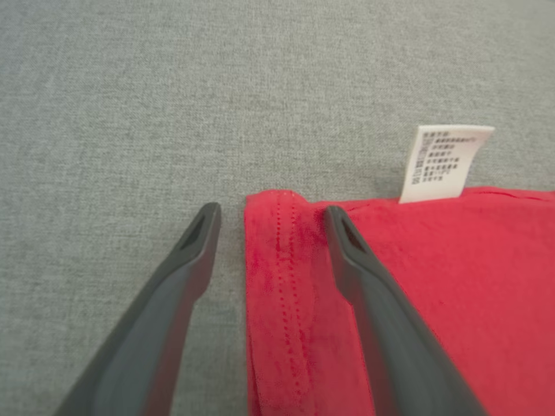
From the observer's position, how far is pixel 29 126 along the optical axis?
0.115 metres

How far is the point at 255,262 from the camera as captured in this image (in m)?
0.106

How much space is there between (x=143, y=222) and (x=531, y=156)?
0.185 m

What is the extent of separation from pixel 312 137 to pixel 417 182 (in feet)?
0.156

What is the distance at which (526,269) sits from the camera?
12.0 centimetres

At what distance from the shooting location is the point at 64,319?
0.093m

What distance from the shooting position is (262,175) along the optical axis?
0.119m

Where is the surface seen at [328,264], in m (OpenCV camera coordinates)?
(0.019, 0.021, 0.109)

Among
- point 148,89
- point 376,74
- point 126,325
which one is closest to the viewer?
point 126,325

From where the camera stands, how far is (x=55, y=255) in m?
0.099

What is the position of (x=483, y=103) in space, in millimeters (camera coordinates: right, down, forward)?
(110, -56, 151)

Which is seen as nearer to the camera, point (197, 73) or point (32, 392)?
point (32, 392)

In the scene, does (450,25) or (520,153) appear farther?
(450,25)

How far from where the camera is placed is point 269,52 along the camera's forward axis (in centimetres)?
14.4

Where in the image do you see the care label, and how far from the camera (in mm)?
[444,162], 107 mm

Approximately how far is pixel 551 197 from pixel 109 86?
0.210 meters

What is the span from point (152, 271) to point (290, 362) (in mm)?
58

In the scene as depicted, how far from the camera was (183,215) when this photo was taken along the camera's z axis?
109 millimetres
